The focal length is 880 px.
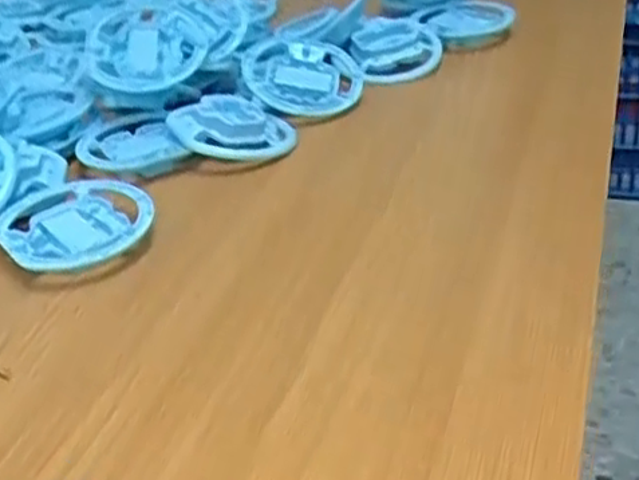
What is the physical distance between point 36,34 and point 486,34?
0.52 metres

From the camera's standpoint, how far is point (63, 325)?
53.3 centimetres

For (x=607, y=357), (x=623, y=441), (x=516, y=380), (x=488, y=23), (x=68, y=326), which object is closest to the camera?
(x=516, y=380)

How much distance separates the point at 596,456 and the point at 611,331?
11.87 inches

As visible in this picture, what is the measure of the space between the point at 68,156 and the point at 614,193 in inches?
53.25

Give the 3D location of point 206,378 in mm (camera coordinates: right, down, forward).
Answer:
(-62, 77, 489)

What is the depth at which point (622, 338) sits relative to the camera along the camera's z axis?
1595 millimetres

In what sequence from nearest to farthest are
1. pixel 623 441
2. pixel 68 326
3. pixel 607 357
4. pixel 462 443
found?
pixel 462 443
pixel 68 326
pixel 623 441
pixel 607 357

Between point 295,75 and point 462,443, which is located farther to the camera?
point 295,75

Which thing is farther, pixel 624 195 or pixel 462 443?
pixel 624 195

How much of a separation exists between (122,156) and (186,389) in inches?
11.31

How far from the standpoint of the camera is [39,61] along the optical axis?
0.92m

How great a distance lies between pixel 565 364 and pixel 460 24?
0.49 metres

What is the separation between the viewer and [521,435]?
42.6 centimetres

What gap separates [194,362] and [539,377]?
0.618 feet

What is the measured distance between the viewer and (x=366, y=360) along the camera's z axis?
468 millimetres

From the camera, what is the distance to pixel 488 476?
0.40 meters

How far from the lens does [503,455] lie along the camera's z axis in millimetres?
413

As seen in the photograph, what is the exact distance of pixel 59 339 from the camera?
52.0 cm

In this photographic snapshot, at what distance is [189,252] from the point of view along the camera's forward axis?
626 millimetres

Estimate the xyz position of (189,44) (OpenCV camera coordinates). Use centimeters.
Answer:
(-11.3, -17.0, 77.1)

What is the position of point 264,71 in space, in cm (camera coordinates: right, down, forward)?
(-4.9, -15.0, 78.6)

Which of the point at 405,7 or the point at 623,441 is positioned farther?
the point at 623,441
